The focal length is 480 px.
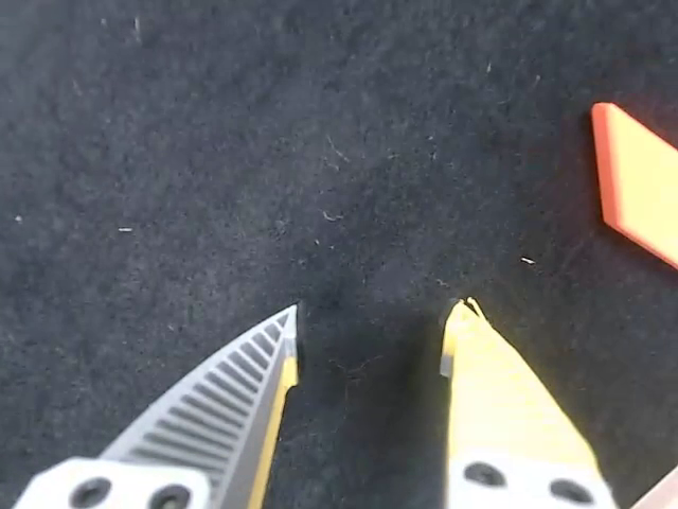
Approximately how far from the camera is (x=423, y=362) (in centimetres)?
14.7

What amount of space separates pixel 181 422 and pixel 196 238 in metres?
0.06

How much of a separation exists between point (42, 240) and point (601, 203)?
156mm

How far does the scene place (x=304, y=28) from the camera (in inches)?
4.85

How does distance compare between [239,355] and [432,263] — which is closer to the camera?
[239,355]

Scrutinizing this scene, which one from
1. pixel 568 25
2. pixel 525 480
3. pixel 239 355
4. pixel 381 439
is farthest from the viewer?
pixel 381 439

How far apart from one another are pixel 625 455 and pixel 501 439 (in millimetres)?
114

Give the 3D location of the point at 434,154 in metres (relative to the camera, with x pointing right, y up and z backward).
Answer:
(0.030, 0.026, -0.134)

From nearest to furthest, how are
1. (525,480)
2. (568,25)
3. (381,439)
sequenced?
(525,480), (568,25), (381,439)

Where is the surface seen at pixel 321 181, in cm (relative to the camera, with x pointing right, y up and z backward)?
(-0.2, 1.8, -13.2)

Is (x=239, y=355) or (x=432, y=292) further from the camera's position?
(x=432, y=292)

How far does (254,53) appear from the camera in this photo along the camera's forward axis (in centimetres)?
12.3

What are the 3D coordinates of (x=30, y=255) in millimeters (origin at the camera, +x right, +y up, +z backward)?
(-80, -2, -130)

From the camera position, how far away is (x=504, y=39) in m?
0.13

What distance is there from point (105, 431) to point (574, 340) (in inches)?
5.68

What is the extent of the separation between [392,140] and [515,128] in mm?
35

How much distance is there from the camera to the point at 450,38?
12.7 centimetres

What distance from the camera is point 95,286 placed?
0.436 ft

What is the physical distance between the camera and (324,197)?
0.13m

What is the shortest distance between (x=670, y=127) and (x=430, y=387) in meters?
0.10

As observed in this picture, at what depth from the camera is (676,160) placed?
0.14m

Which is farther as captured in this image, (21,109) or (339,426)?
(339,426)

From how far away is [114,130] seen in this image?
0.12m
